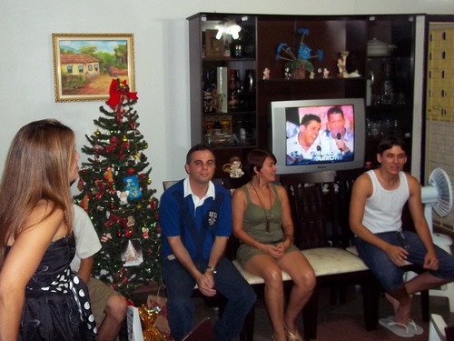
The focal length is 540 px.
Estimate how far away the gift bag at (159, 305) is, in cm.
347.2
